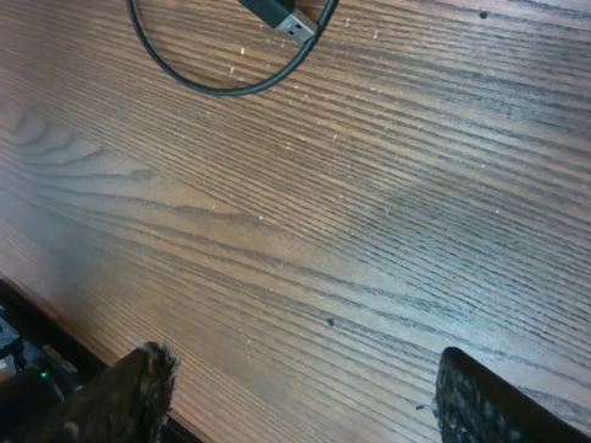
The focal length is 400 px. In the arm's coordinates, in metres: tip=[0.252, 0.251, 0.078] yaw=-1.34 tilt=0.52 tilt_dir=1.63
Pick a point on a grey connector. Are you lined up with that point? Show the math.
Grey connector: pixel (297, 25)
Spot straight below the gripper: (414, 241)
Offset right in the picture ≈ -0.052 m
Offset up in the picture ≈ 0.084 m
Picture right, in the arm's axes = (cos(yaw), sin(yaw)) = (cos(-1.34), sin(-1.34)) = (0.229, -0.973)
Picture up, in the arm's axes = (-sin(yaw), cos(yaw)) = (0.973, 0.229)
Move = offset right × picture right + offset up × picture up = -0.052 × (0.229, -0.973) + 0.084 × (0.973, 0.229) = (0.070, 0.070) m
Goal = tip + move = (0.252, 0.251) + (0.070, 0.070) = (0.322, 0.321) m
Length of the move = √(0.070² + 0.070²) = 0.099 m
Lined up (within 0.02 m)? 0.099 ≥ 0.02, so no
